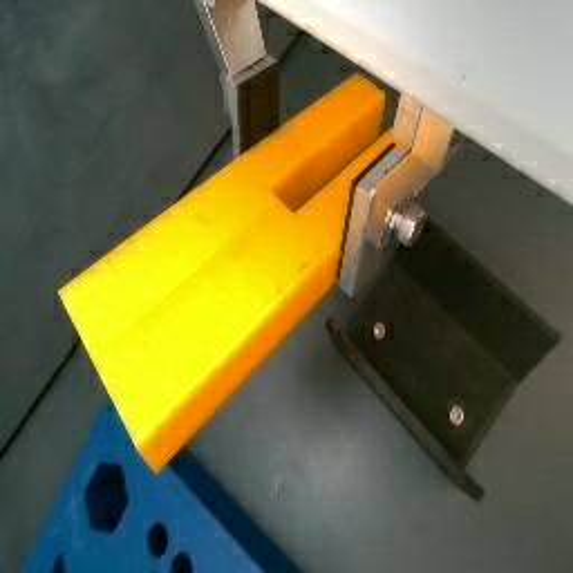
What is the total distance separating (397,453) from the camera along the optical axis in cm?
28.2

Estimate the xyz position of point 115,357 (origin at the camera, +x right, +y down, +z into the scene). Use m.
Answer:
(-0.049, 0.015, 0.105)

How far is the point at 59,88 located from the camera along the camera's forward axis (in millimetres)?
323

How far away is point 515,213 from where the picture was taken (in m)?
0.30

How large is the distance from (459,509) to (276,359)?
17.1cm

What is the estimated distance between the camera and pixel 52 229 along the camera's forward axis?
1.137 ft

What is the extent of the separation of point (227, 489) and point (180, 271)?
0.24 m

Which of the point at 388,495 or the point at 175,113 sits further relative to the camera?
the point at 175,113

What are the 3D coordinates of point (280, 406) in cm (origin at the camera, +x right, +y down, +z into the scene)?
(0.1, 7.9, 31.5)

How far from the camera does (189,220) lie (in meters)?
0.13

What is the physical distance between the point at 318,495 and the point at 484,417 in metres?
0.14

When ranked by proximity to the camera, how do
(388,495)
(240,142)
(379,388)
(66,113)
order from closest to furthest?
(240,142) < (379,388) < (388,495) < (66,113)

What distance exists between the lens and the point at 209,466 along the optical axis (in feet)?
1.05

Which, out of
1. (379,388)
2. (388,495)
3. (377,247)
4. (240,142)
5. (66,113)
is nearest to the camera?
(377,247)

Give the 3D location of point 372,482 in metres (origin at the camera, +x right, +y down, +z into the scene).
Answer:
(0.075, 0.118, 0.283)

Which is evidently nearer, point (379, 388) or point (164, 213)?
point (164, 213)

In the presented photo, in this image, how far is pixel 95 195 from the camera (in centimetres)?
35.3

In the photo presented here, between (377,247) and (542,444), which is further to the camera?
(542,444)

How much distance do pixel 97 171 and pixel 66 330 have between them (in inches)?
5.21

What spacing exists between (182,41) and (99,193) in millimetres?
142

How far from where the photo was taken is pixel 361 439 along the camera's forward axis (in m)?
0.29

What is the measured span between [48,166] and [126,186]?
0.07 m

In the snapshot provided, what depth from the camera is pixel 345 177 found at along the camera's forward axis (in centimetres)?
14.8
